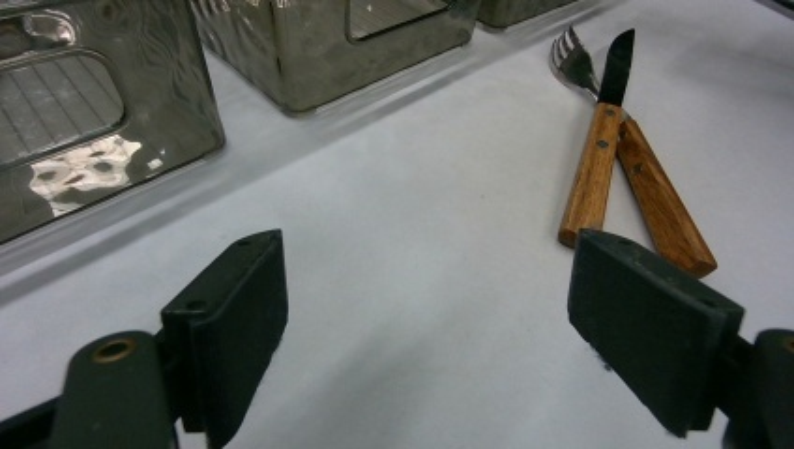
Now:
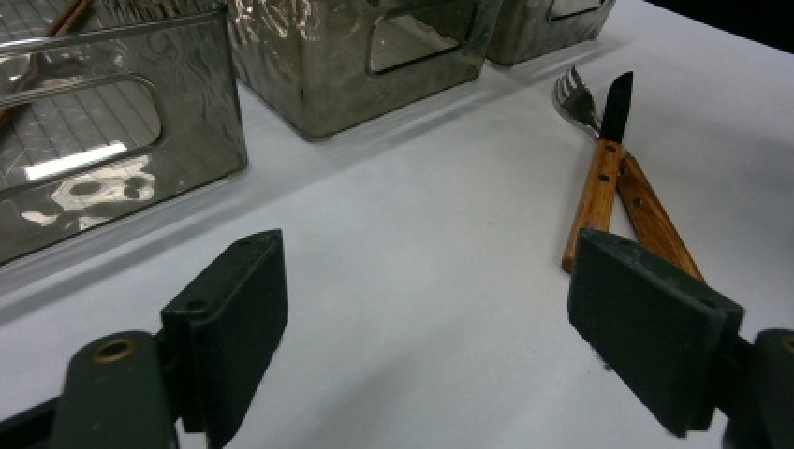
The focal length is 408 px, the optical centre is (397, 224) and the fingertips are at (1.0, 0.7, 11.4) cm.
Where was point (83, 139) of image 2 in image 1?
[49, 122]
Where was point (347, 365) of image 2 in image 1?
[333, 351]
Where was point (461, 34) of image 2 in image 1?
out of view
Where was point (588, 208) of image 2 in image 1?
[586, 176]
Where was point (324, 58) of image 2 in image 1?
[300, 26]
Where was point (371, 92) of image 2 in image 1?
[354, 61]
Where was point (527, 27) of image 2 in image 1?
out of view
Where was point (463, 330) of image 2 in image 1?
[454, 310]
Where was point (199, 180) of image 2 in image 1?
[174, 162]
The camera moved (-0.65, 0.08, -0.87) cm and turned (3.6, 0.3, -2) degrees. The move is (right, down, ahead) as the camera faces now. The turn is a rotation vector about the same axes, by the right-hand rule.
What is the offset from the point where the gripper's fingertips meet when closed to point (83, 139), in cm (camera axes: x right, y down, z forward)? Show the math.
Match in image 1: (49, 122)
Lens distortion: small
Without the rotation = (49, 122) rotated by (-3.6, -0.3, 2) degrees = (54, 137)
Disparity in x = 54 - 83 = -29 px
Pixels from centre = 54 - 397 = -343 px
Depth = (focal length * move right - pixels from centre * move ahead) / disparity = (408 * (-0.65) - (-343) * (-0.87)) / (-29) = (-265.2 - 298.41) / (-29) = -563.61 / (-29) = 19.4 cm
Right of the camera: about -15.1 cm
Down from the camera: about -4.1 cm
From the fingertips = (right, down, depth) - fingertips = (-15.1, -4.1, 19.4) - (1.0, 0.7, 11.4) = (-16.1, -4.8, 8.0) cm
Would closing now pinch that exact spot? no
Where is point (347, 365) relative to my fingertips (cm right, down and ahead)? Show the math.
Match in image 1: (333, 351)
Lens distortion: small
Without the rotation = (333, 351) rotated by (-3.6, -0.3, 2) degrees = (324, 377)
Disparity in x = 324 - 347 = -23 px
Pixels from centre = 324 - 397 = -73 px
Depth = (focal length * move right - pixels from centre * move ahead) / disparity = (408 * (-0.65) - (-73) * (-0.87)) / (-23) = (-265.2 - 63.51) / (-23) = -328.71 / (-23) = 14.3 cm
Right of the camera = (x - centre x) * depth / focal length = (347 - 397) * 14.3 / 408 = -1.8 cm
Down from the camera = (y - centre y) * depth / focal length = (365 - 224) * 14.3 / 408 = 4.9 cm
From the fingertips = (right, down, depth) - fingertips = (-1.8, 4.9, 14.3) - (1.0, 0.7, 11.4) = (-2.8, 4.2, 2.9) cm
Would closing now pinch that exact spot? no
